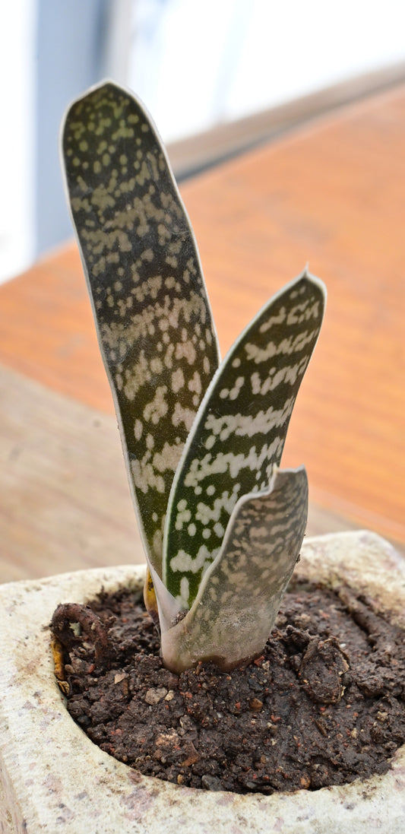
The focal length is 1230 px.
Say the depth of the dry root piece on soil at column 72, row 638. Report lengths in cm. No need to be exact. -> Around 28 cm.
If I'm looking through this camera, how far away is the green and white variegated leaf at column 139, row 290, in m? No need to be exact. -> Around 0.25 m.
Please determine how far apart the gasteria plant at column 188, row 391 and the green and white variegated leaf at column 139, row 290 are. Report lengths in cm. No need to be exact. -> Around 2 cm.
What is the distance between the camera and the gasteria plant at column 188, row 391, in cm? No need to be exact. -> Around 25 cm.
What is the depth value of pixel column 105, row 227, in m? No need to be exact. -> Around 0.24 m.
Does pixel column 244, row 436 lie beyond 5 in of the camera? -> Yes.
